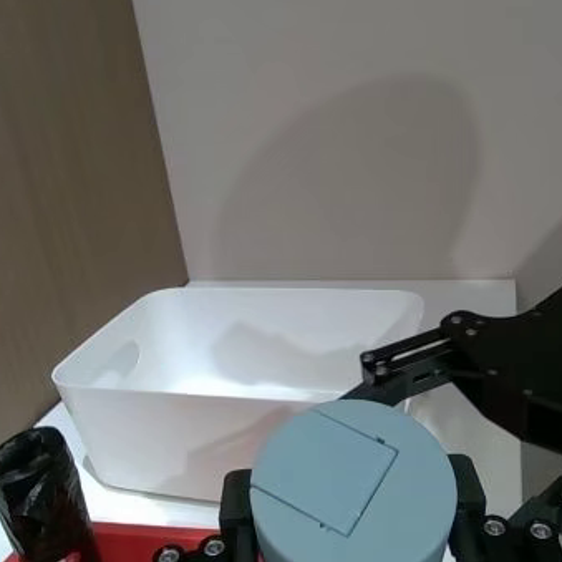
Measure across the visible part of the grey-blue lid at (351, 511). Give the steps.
Real span ≈ 4.8 cm
Endpoints: (252, 511), (453, 511)
Span in pixels = 453 − 252 = 201 px
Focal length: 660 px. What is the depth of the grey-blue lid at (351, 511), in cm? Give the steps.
Depth = focal length × real span / span in pixels = 660 × 4.8 / 201 = 15.8 cm
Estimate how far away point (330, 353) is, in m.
0.673
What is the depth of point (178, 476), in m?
0.542
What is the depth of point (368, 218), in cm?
91.6
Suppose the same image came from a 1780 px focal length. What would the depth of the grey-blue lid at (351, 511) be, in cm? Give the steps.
Depth = focal length × real span / span in pixels = 1780 × 4.8 / 201 = 42.5 cm
